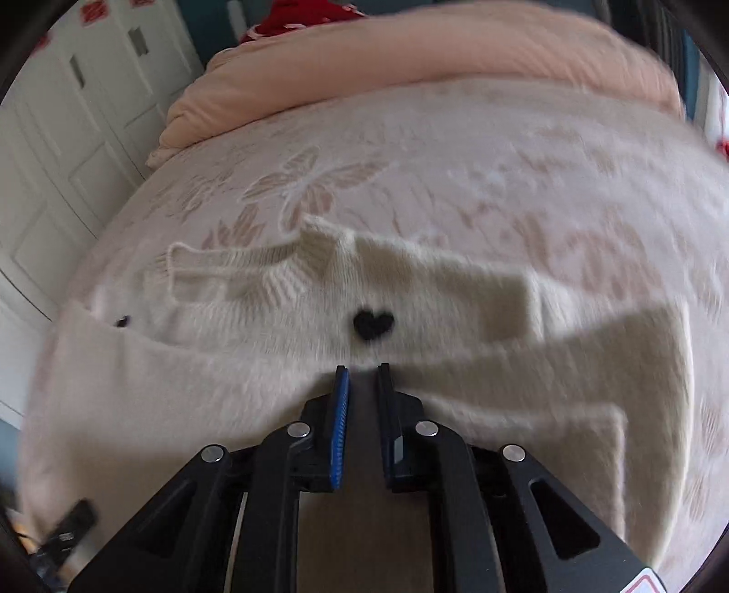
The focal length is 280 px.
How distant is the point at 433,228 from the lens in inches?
6.29

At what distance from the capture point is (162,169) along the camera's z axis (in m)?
0.461

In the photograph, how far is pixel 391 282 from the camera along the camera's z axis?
13.1 centimetres

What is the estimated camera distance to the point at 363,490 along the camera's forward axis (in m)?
0.088

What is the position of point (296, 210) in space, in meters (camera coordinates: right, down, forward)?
(-0.053, -0.073, 0.202)

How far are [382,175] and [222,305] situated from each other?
15.5 centimetres

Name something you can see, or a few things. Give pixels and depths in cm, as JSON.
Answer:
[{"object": "sleeve", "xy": [455, 292], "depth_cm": 12.0}, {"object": "pale pink floral cover", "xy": [455, 154], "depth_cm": 21.1}, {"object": "collar", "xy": [291, 269], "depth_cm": 14.8}]

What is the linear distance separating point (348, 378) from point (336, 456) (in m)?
0.040

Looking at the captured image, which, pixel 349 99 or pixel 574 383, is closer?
pixel 574 383

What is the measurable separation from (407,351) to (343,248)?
0.200ft

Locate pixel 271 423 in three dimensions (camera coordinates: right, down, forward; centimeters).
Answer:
(-3.9, 4.8, 10.5)

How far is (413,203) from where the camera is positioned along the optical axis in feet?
0.585

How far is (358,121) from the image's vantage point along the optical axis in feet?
1.019

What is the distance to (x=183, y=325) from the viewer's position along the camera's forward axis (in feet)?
0.504

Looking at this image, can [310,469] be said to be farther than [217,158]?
No

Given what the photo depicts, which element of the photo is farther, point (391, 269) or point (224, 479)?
point (391, 269)

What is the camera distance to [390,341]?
11.8 cm

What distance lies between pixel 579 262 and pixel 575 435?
0.099m
